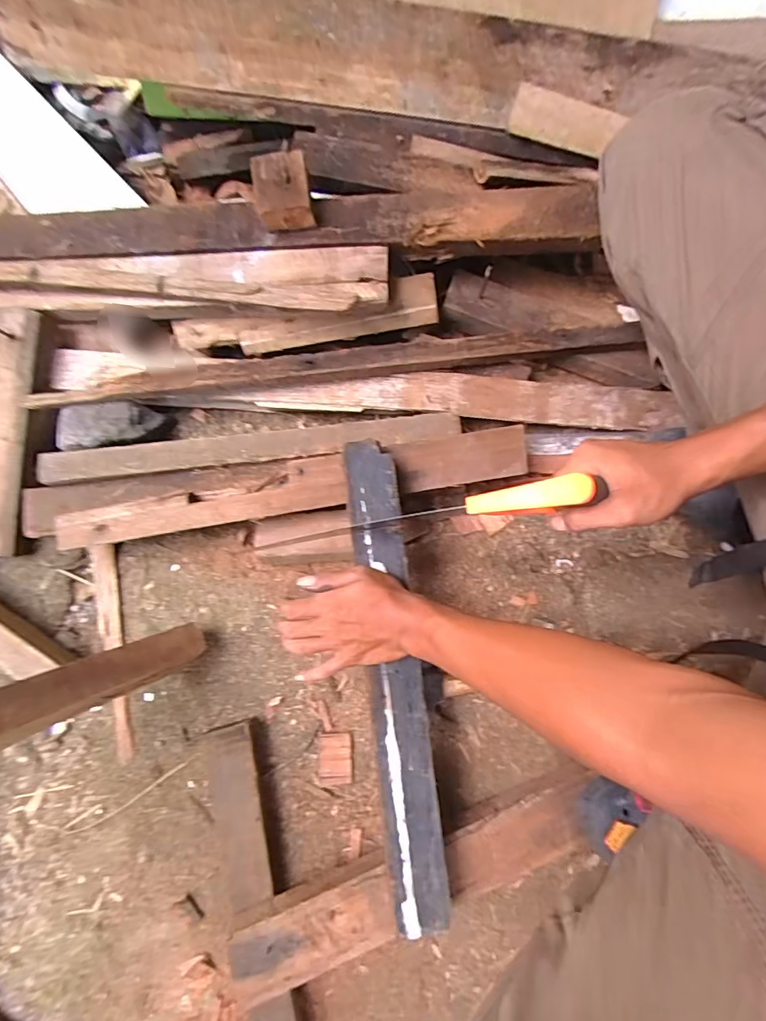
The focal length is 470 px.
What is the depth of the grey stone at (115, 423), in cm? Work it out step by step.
Opposite edges: (54, 434), (174, 420)
Real span ~ 15.6 cm
Span in the image = sqrt((174 - 54)**2 + (434 - 420)**2) = 121 px
Depth = focal length * real span / span in the image = 470 * 15.6 / 121 = 60.6 cm
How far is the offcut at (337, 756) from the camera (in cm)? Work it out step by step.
Opposite edges: (335, 732), (335, 786)
Real span ~ 6.4 cm
Span in the image = 786 - 732 = 54 px
Depth = focal length * real span / span in the image = 470 * 6.4 / 54 = 55.7 cm
